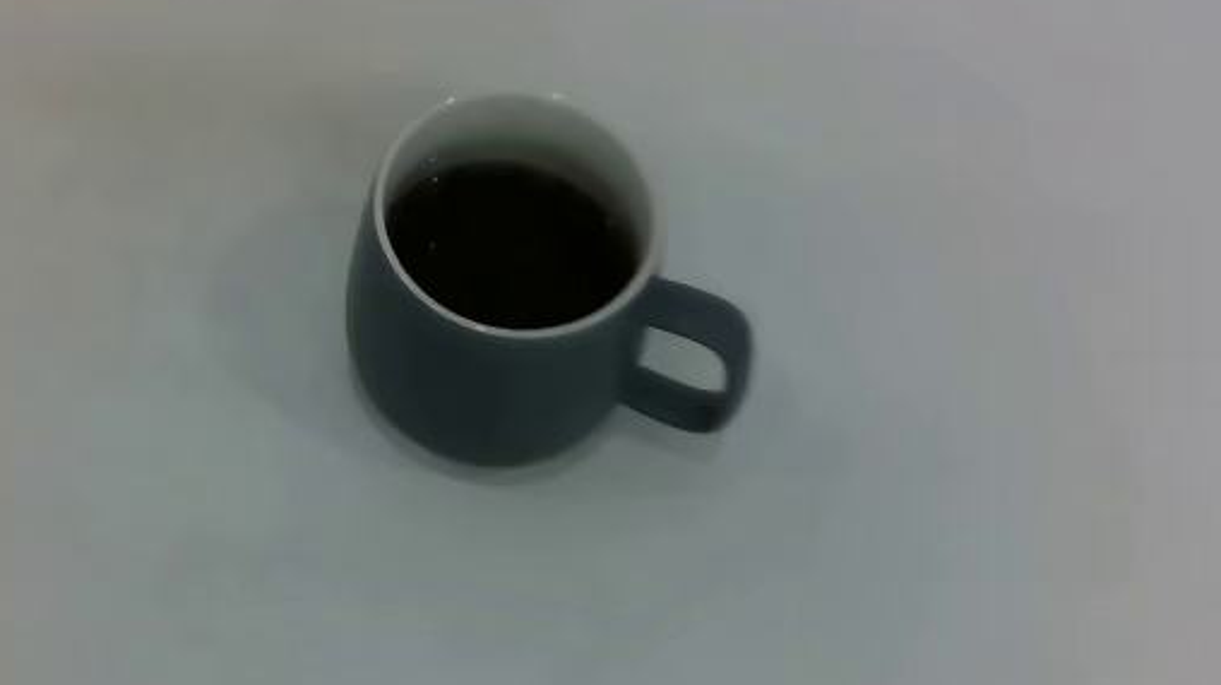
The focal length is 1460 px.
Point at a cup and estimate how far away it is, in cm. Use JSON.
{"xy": [489, 397], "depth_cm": 41.7}
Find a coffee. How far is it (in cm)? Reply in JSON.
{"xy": [505, 243], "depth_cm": 44.7}
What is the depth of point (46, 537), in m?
0.442
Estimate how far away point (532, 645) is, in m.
0.446
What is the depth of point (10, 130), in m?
0.489
